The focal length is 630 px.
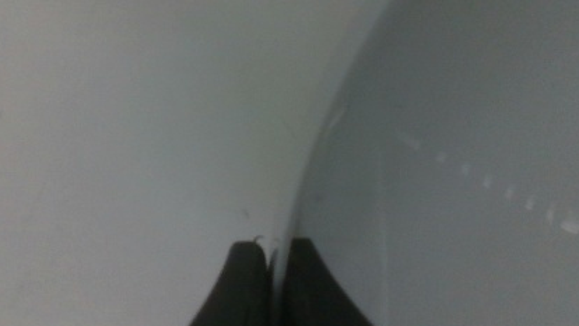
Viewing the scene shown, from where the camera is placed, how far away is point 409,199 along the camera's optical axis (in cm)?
13.6

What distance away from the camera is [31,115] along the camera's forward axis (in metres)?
0.152

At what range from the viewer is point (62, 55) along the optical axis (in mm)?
151

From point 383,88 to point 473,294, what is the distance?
0.180 feet

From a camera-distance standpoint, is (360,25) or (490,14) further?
(360,25)

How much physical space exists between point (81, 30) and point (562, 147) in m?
0.115

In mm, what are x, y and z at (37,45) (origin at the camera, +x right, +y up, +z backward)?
(-61, 28, -149)

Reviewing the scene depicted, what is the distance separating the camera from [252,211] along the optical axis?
17.4cm

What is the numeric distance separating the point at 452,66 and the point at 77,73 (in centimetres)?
8.9

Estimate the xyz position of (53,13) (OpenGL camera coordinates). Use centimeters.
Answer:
(-5.7, 3.6, -14.9)

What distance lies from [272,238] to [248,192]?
0.049 ft

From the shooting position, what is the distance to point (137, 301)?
0.171 m

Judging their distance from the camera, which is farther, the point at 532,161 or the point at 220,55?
the point at 220,55

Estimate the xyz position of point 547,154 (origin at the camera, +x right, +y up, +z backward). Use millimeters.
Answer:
(56, 2, -142)

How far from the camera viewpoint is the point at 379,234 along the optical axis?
137 millimetres

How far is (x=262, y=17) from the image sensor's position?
0.536 feet

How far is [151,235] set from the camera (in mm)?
168

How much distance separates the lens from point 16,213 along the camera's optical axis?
155mm

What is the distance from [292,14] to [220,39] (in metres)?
0.020

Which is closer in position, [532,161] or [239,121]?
[532,161]
